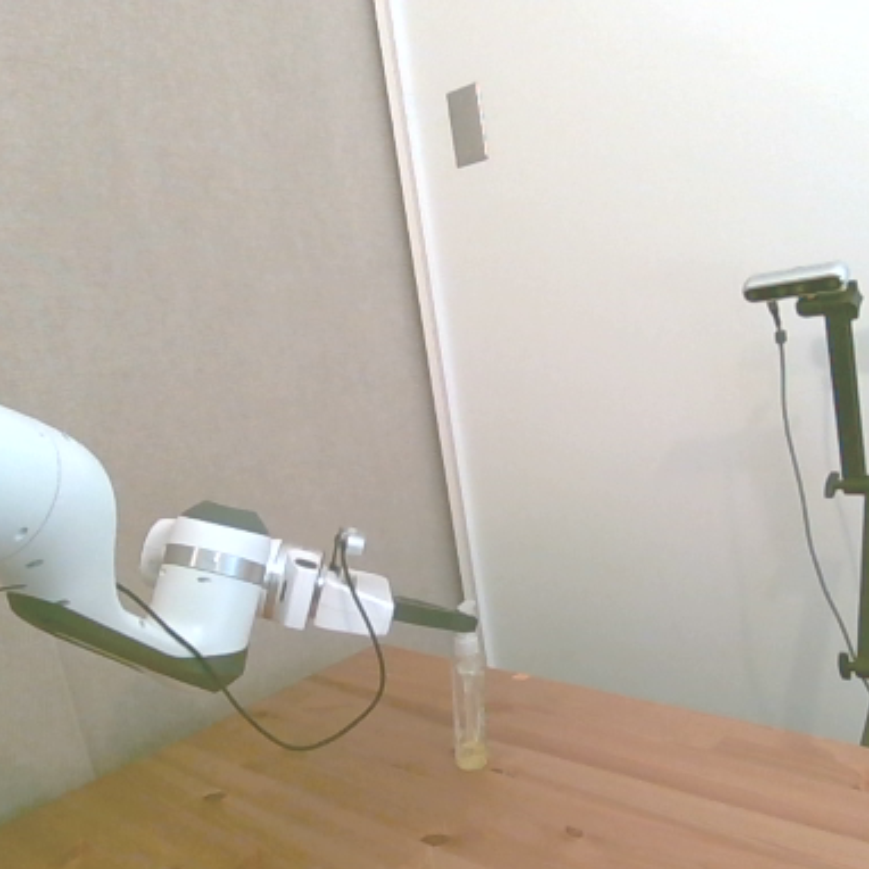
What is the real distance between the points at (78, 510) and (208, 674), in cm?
22.5
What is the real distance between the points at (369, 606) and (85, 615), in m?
0.271
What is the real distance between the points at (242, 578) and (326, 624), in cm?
9.6
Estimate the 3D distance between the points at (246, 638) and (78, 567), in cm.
21.3
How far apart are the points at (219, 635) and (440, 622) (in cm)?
25.0
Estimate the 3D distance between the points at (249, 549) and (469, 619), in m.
0.266
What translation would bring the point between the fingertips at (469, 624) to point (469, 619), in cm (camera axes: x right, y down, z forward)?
0.0, -0.6, -1.0
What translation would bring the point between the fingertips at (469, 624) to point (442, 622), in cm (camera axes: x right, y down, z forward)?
-2.9, -0.4, -2.0
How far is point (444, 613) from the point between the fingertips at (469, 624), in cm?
3.7
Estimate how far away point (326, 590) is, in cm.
88.7
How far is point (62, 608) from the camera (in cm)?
67.2
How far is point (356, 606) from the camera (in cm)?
88.5
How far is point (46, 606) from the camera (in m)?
0.666
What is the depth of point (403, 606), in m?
0.970
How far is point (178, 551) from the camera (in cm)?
82.9
